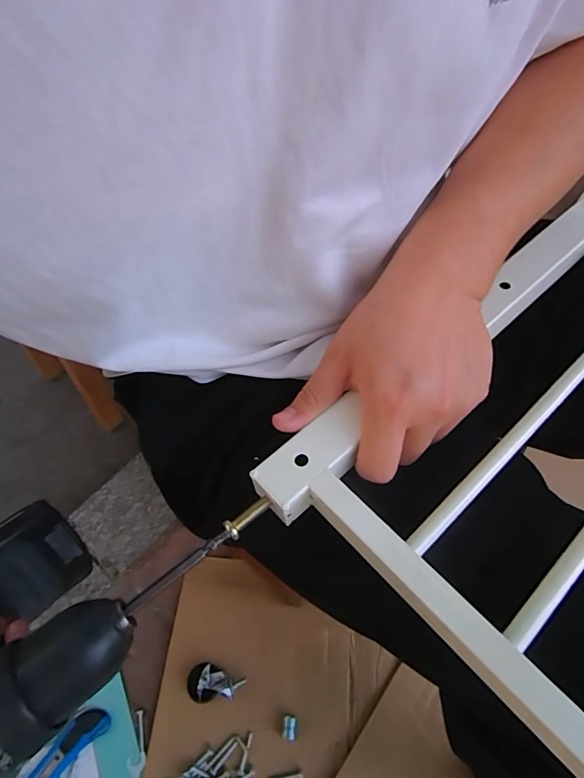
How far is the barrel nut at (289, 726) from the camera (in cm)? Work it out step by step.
Edges: (290, 714), (289, 742)
Actual span ≈ 3.7 cm
Span in pixels = √((290 - 289)² + (742 - 714)²) = 28 px
Focal length ≈ 430 px
Depth = focal length × actual span / span in pixels = 430 × 3.7 / 28 = 56.8 cm
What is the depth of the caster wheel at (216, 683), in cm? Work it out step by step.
Edges: (186, 682), (246, 682)
Actual span ≈ 8.2 cm
Span in pixels = 246 - 186 = 60 px
Depth = focal length × actual span / span in pixels = 430 × 8.2 / 60 = 58.8 cm
